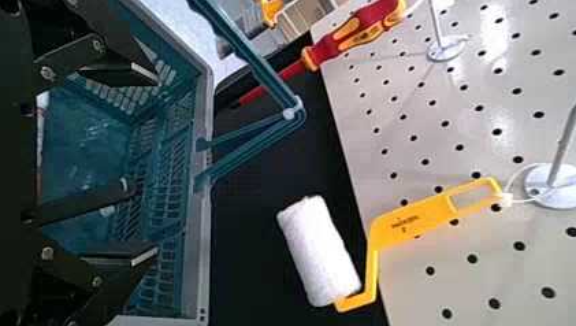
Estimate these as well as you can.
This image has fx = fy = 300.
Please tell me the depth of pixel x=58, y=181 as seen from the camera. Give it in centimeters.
32 cm
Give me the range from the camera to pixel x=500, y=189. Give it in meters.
0.19 m
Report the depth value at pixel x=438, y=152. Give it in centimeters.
25 cm
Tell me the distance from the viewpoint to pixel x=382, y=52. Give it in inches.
14 in
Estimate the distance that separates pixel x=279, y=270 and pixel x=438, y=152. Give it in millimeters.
188 mm
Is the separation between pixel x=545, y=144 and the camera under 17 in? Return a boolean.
true
